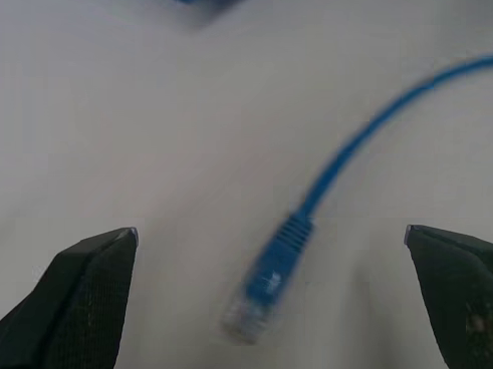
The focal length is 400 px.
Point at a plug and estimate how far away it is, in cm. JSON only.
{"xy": [246, 317], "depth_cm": 12.1}
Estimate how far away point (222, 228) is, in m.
0.135
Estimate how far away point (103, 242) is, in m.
0.086
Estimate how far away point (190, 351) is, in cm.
11.1
